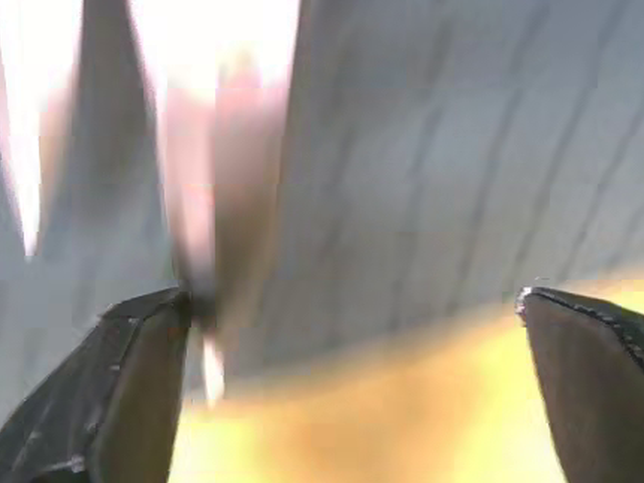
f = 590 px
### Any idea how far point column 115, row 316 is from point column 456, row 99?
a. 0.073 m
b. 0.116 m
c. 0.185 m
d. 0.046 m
b. 0.116 m

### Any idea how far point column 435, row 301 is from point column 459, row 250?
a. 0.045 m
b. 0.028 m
b. 0.028 m

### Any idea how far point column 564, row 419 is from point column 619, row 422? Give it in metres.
0.016 m

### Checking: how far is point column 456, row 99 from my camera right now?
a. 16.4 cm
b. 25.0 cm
a. 16.4 cm

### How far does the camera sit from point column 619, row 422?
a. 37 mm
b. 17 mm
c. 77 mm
c. 77 mm

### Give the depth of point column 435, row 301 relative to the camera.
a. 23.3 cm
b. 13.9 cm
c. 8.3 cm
a. 23.3 cm

